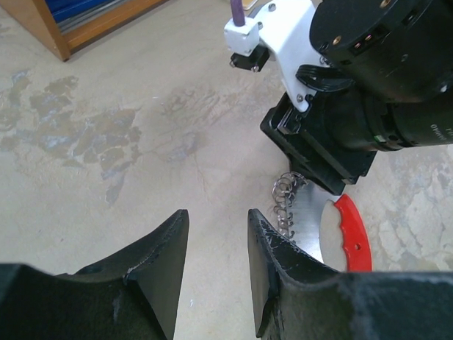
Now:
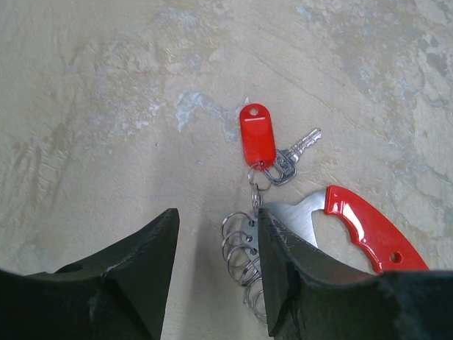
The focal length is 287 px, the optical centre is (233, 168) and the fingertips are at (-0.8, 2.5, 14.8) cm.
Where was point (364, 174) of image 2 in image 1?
[370, 206]
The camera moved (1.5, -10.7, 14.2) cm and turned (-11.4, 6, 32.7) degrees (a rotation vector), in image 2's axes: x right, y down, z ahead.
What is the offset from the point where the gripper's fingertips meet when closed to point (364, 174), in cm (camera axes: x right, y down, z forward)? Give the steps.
Match in image 1: (370, 206)
Lens distortion: small
Corrected for the turn = (370, 206) rotated by (11.4, -6, -32.7) degrees = (321, 81)
Disparity in y = 81 - 174 = -93 px
Pixels from centre = 81 - 168 = -87 px
Depth = (focal length × move down - pixels from centre × move ahead) / disparity = (287 × (-10.7) - (-87) × 14.2) / (-93) = (-3070.9 - (-1235.4)) / (-93) = -1835.5 / (-93) = 19.7 cm
Right of the camera = (x - centre x) × depth / focal length = (364 - 233) × 19.7 / 287 = 9.0 cm
Down from the camera = (y - centre y) × depth / focal length = (174 - 168) × 19.7 / 287 = 0.4 cm
From the fingertips = (right, down, depth) - fingertips = (9.0, 0.4, 19.7) - (-0.8, 2.5, 14.8) = (9.8, -2.1, 4.9) cm
Is that point where the fingertips would close? no
